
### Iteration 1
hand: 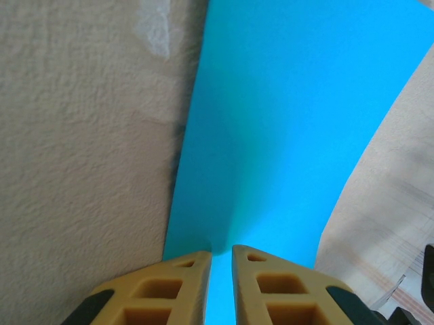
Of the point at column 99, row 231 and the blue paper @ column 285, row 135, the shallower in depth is the point at column 99, row 231.
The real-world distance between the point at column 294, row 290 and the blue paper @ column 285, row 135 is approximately fifty millimetres.
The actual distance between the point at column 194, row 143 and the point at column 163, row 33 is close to twenty-nine millimetres.
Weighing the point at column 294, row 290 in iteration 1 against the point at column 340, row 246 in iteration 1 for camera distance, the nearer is the point at column 294, row 290 in iteration 1.

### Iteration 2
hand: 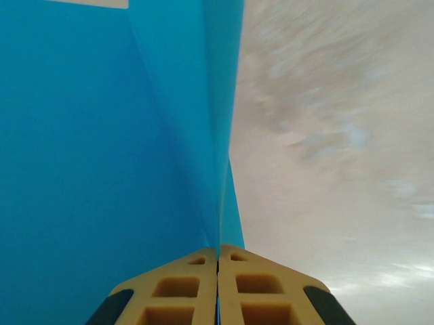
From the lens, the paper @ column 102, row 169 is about one hundred twenty-five millimetres away.
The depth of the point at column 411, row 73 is one hundred sixty-seven millimetres.
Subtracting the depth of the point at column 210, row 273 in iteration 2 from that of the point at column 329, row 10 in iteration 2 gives one hundred ten millimetres.
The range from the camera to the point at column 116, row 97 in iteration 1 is forty-nine millimetres.
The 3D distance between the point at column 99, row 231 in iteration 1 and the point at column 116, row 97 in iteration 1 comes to thirty-two millimetres.
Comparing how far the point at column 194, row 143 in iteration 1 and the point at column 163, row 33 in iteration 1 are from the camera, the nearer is the point at column 163, row 33 in iteration 1.
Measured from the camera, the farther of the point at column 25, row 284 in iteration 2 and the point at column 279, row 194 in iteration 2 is the point at column 279, row 194 in iteration 2.
